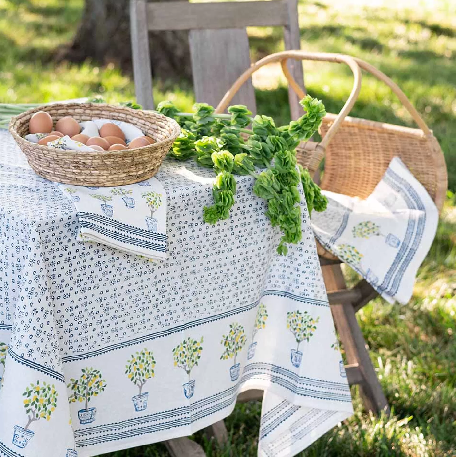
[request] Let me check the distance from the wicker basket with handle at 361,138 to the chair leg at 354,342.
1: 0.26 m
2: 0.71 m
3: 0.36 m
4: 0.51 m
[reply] 4
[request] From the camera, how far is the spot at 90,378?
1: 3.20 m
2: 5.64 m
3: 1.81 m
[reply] 3
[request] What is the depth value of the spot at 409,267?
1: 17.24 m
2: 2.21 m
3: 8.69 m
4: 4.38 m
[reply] 2
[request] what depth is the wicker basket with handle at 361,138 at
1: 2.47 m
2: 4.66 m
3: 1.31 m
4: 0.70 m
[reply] 1
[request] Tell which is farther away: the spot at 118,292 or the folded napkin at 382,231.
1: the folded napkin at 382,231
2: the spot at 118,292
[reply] 1
